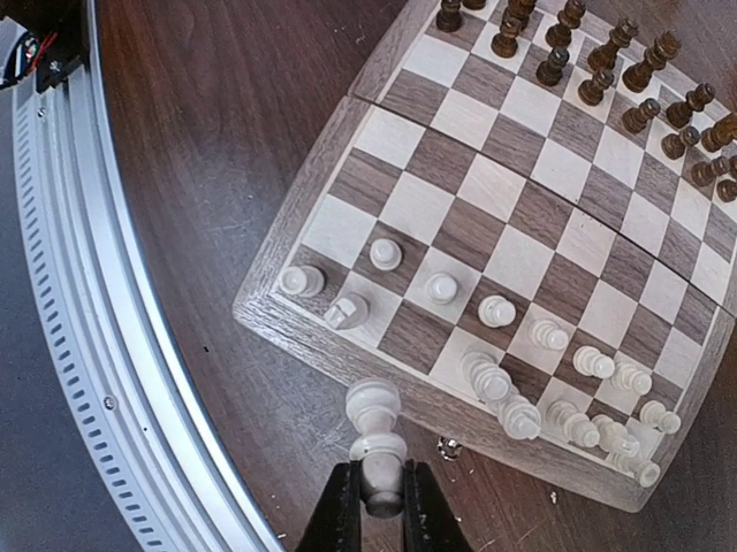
Between the spot at pixel (182,197) and the spot at pixel (527,270), which is nearer the lens? Return JSON.
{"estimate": "spot at pixel (527,270)"}
What depth does the camera see the spot at pixel (196,507) at in centimetres? Return JSON.
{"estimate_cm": 22.7}
What's the depth to the spot at pixel (627,151) in centimetres? Return JSON.
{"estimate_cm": 19.2}
I'd like the distance from the camera to the spot at pixel (476,142). Report lengths in centimetres. Return JSON.
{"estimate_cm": 20.0}
